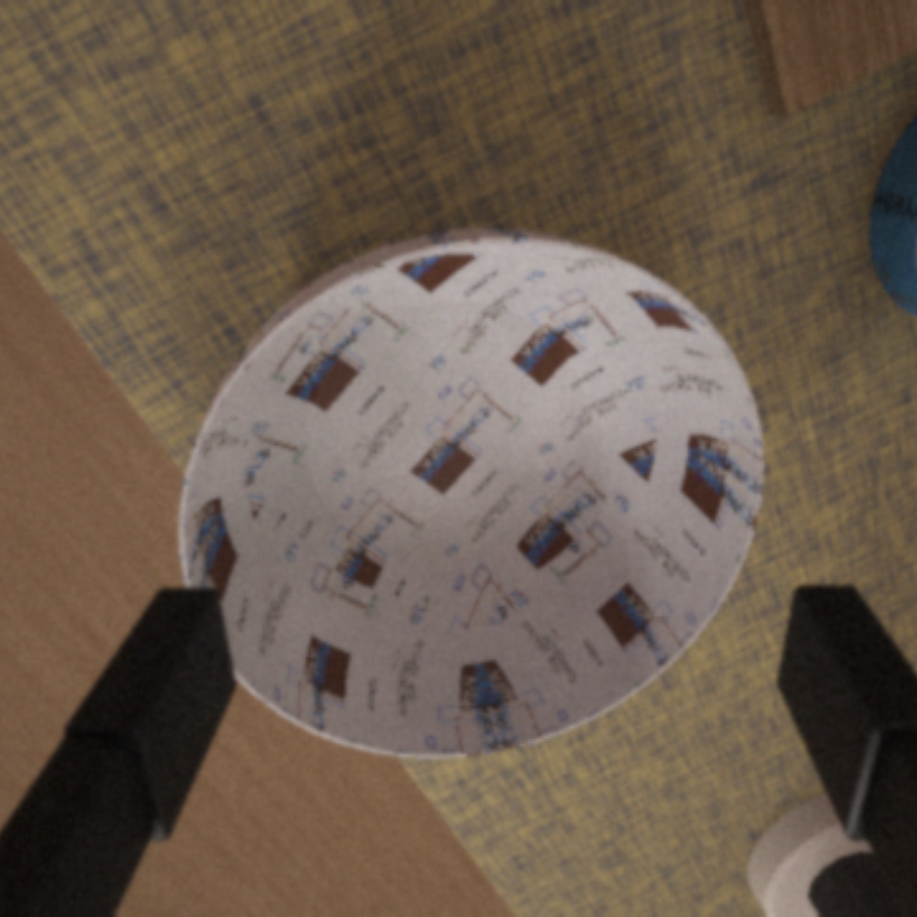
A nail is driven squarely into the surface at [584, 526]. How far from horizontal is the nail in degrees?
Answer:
46 deg.
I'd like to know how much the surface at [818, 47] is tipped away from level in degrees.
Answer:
0 deg.
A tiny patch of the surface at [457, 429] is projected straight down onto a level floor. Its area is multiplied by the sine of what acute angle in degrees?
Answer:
90 deg.
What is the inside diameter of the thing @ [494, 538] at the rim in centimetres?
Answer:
15 centimeters.
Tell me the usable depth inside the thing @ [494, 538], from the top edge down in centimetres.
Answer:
6 centimeters.
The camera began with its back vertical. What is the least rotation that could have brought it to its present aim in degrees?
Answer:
62 deg.
